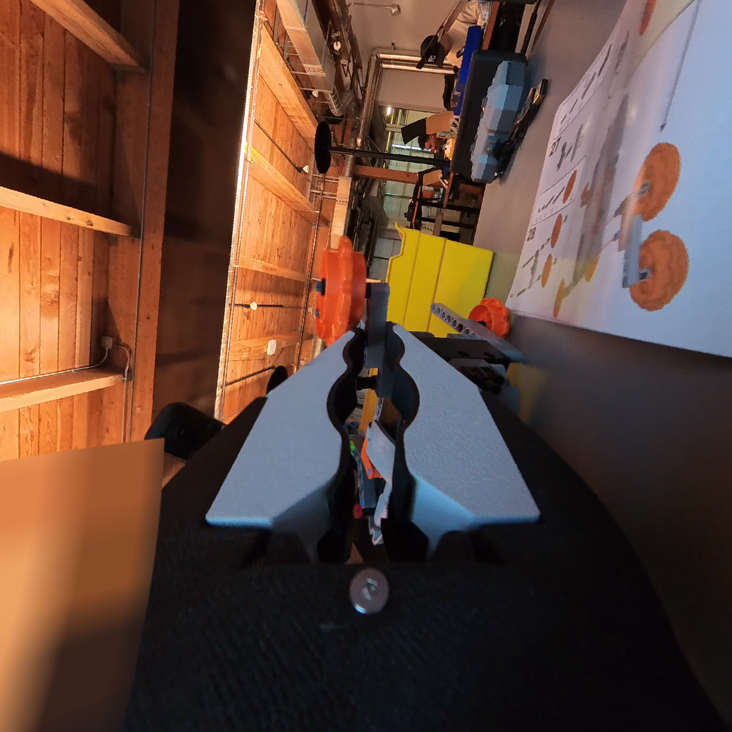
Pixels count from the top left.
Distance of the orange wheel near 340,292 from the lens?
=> 0.12 m
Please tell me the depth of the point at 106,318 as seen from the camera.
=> 3.05 m
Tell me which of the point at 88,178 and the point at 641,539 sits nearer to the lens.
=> the point at 641,539
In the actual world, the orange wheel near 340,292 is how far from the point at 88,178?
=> 3.57 m
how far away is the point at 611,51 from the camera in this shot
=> 0.14 m
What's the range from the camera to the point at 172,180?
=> 2.74 m
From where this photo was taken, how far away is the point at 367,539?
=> 0.20 m
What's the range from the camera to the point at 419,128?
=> 2.97 m
